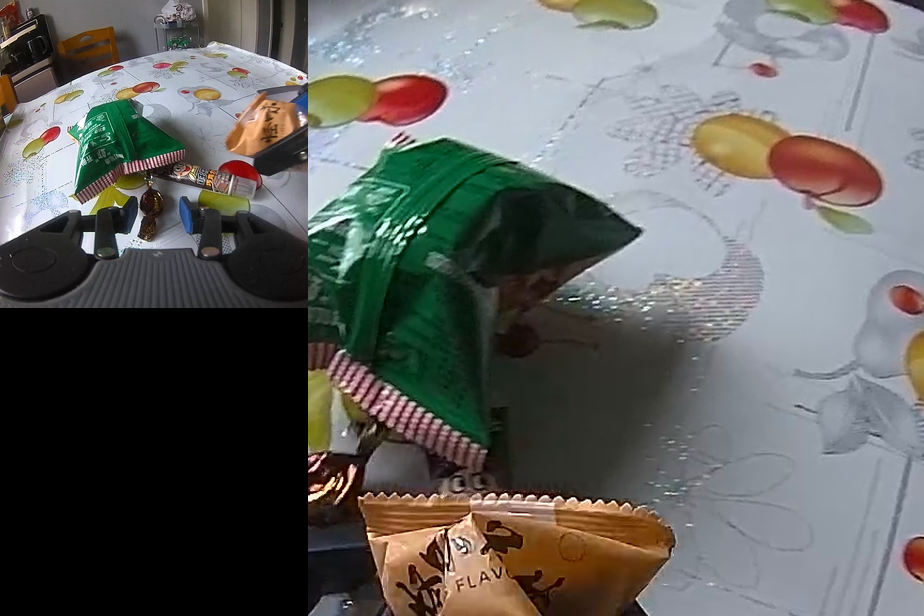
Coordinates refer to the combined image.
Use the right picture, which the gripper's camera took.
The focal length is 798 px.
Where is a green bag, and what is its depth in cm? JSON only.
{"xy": [411, 273], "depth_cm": 23.7}
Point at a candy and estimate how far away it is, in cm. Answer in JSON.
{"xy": [316, 492], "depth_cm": 24.4}
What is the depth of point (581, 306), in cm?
31.8
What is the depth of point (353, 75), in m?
0.436
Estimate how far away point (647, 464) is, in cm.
27.5
